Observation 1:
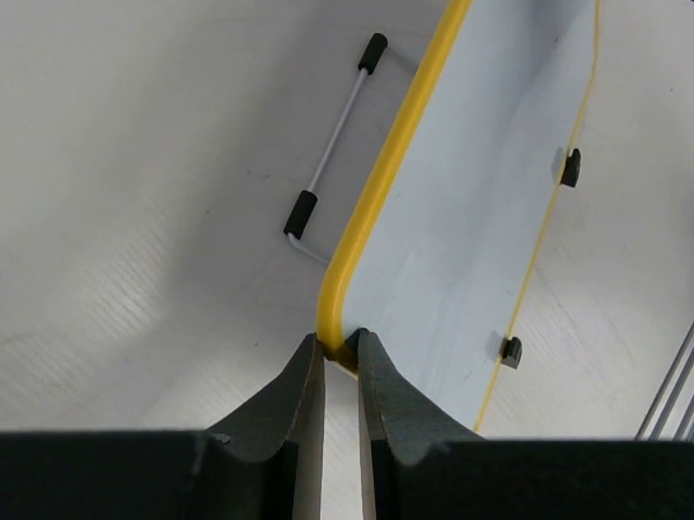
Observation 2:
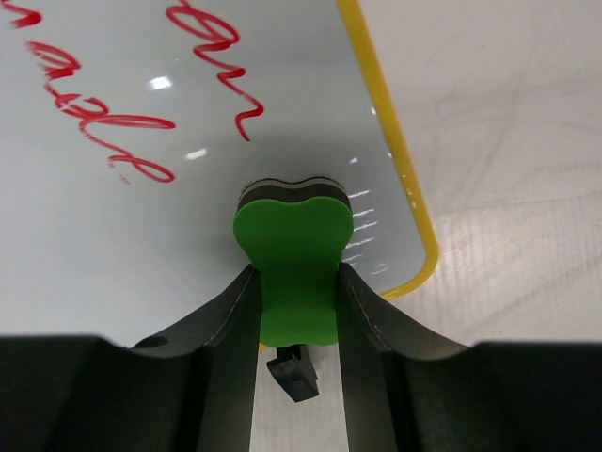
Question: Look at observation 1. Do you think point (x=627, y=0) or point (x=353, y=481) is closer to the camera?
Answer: point (x=353, y=481)

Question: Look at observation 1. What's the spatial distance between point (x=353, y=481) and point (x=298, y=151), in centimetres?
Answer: 19.1

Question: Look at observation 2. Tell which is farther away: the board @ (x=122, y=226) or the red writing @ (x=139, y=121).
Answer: board

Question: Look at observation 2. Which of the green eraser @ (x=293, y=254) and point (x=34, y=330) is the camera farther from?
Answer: point (x=34, y=330)

